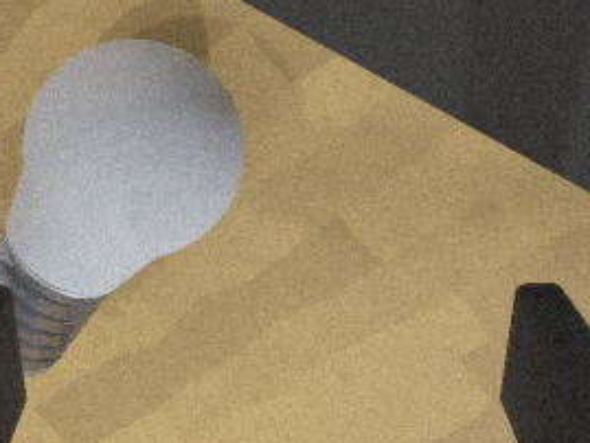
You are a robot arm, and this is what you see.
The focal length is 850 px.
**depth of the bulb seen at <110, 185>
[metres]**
0.143

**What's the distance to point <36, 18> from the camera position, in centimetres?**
17.6

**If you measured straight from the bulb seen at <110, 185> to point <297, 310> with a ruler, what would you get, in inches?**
2.6

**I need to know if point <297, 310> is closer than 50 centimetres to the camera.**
Yes.

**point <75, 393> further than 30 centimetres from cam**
No.

